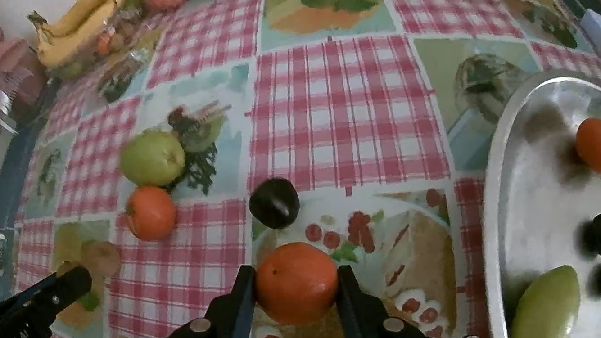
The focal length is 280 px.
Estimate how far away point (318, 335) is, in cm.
13.5
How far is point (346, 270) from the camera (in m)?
0.112
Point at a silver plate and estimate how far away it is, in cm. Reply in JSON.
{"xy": [515, 182], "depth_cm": 12.3}
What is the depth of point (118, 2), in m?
0.255
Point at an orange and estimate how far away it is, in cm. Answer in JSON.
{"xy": [296, 284], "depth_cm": 10.3}
